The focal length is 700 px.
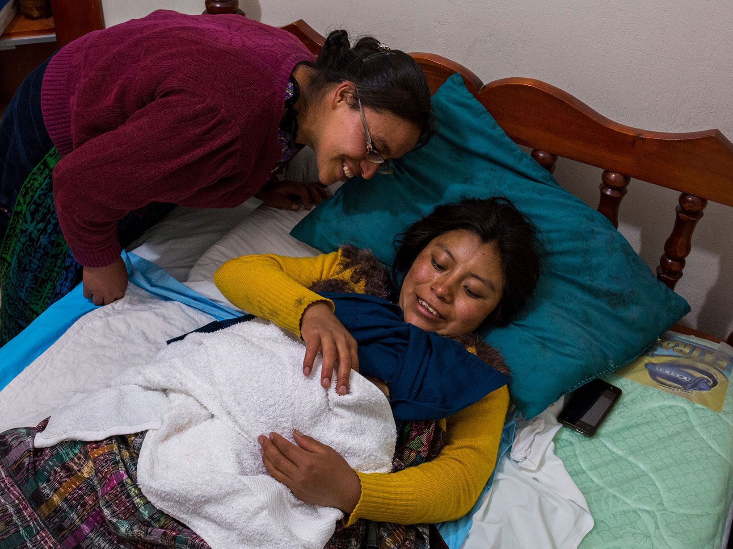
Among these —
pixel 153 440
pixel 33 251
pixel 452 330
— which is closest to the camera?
pixel 153 440

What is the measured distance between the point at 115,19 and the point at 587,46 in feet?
4.83

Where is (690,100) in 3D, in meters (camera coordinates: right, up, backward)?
(0.70, 0.38, -1.53)

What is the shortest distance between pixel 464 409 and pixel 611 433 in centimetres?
35

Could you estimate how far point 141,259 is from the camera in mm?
1730

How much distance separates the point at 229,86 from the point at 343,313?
1.59 ft

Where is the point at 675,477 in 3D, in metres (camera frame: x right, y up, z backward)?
(0.59, -0.39, -1.35)

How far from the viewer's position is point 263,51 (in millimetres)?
1383

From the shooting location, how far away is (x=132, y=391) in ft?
4.03

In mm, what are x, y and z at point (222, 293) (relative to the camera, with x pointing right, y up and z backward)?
(-316, -43, -1530)

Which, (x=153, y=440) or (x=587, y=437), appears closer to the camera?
(x=153, y=440)

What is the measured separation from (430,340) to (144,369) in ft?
1.75

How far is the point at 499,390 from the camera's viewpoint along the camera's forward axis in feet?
4.57

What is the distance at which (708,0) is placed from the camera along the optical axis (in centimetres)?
143

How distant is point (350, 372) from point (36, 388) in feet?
2.23

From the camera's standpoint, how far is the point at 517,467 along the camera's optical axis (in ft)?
4.57

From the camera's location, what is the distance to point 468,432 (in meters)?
1.33

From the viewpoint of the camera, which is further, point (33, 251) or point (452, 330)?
point (33, 251)

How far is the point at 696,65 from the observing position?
149 cm

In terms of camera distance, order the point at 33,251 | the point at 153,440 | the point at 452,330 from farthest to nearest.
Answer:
the point at 33,251 → the point at 452,330 → the point at 153,440

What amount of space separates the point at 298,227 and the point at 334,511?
31.7 inches

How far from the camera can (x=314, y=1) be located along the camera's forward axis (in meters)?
1.91
